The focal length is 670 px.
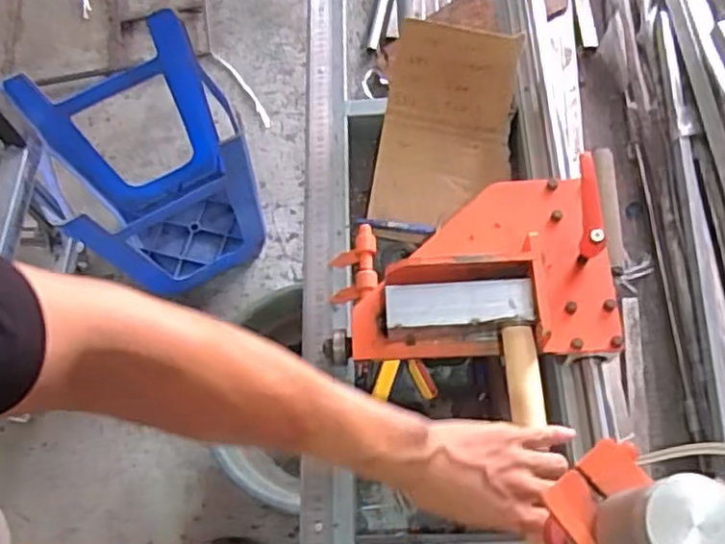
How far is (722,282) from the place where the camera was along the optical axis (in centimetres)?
132.2

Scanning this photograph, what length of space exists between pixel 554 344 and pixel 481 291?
8.6 cm

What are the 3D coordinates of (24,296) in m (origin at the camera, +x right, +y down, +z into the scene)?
(-0.165, 0.012, 0.327)

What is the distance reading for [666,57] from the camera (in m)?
1.559

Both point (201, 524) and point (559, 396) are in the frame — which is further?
point (201, 524)

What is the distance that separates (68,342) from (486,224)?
1.396 feet

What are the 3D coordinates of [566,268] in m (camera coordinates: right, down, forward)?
(0.196, -0.003, 0.643)

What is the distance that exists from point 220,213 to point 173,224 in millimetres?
106

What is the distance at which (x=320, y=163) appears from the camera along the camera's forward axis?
77.6cm

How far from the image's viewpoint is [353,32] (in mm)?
1690

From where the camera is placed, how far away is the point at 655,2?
161.6 centimetres

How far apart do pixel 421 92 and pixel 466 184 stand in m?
0.117

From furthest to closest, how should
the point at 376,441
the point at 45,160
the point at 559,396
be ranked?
the point at 45,160 → the point at 559,396 → the point at 376,441

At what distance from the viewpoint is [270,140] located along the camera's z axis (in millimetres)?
1599

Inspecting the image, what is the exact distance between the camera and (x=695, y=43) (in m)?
1.530

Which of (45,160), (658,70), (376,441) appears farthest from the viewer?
(658,70)

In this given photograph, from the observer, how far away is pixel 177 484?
1.292 m

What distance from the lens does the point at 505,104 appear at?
30.74 inches

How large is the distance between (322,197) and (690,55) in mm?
1181

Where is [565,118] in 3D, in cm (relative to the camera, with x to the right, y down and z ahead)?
(47.1, -35.5, 155.6)

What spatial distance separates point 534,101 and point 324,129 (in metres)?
0.250

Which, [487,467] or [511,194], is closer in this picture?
[487,467]

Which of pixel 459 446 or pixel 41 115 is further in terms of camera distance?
pixel 41 115
